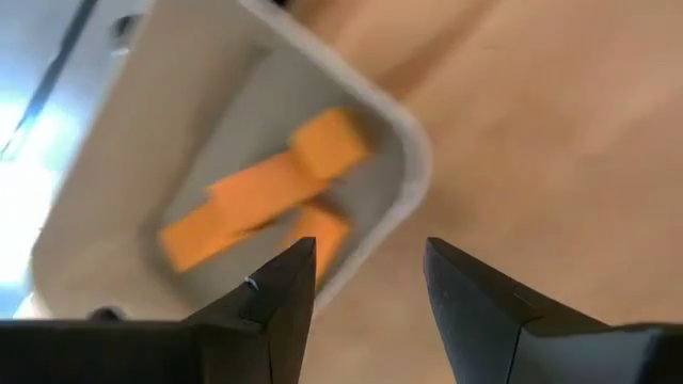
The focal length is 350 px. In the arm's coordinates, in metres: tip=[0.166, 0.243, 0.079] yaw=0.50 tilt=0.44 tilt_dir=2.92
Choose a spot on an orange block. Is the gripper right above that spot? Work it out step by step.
Orange block: pixel (328, 147)
Where the gripper would land: (417, 219)
Offset right in the picture ≈ -0.040 m
Offset up in the picture ≈ 0.039 m
Picture right, in the arm's axes = (cos(yaw), sin(yaw)) = (cos(0.50), sin(0.50)) = (0.878, 0.479)
Picture up, in the arm's axes = (-sin(yaw), cos(yaw)) = (-0.479, 0.878)
Move = offset right × picture right + offset up × picture up = -0.040 × (0.878, 0.479) + 0.039 × (-0.479, 0.878) = (-0.054, 0.015) m
Target = tip + move = (0.166, 0.243) + (-0.054, 0.015) = (0.112, 0.258) m
Distance to move = √((-0.054)² + 0.015²) = 0.056 m
Lined up (within 0.02 m)? 0.056 ≥ 0.02, so no
